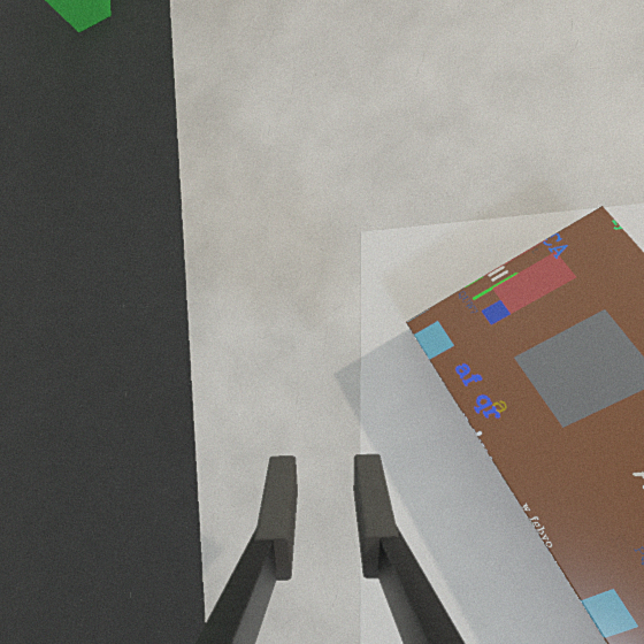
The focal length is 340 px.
(1) How far forward of the tool tip is the box seen at (561,401), along the tool axis? (Unit: metres) A rough figure will do.
Solution: Approximately 0.03 m.
(2) how much do i slide the jaws over and up or down so they're lined up on the box seen at (561,401)
(Unit: metres) A rough figure will do.
Solution: Right by 0.11 m, up by 0.01 m.
(3) In the wrist image, what vertical offset does the point at (269,204) have from the end effector's pointing axis? (Unit: metres) A rough figure will do.
Solution: Up by 0.10 m.
(4) Please report the left/right offset of the point at (269,204) from the gripper. (Unit: metres) A rough figure will do.
Solution: Left by 0.04 m.
